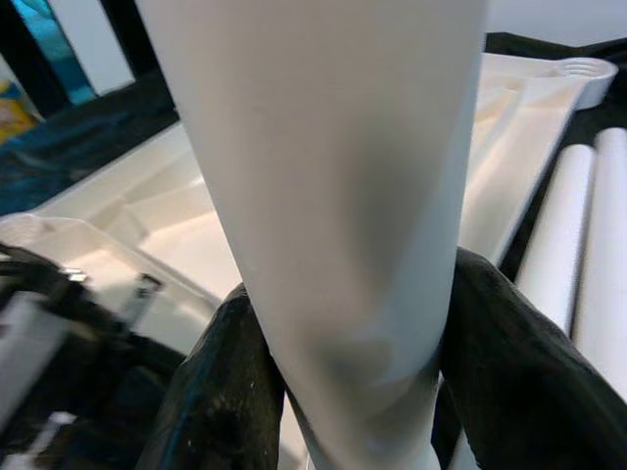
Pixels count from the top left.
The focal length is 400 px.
The spot at pixel (554,287) is at a depth of 22 centimeters.
From the viewpoint of this photo, the spot at pixel (493,444) is 6 centimeters away.
The camera's distance to the spot at pixel (454,324) comes out to 7 centimeters.
The range from the camera to the spot at pixel (565,230) is 26 centimeters.
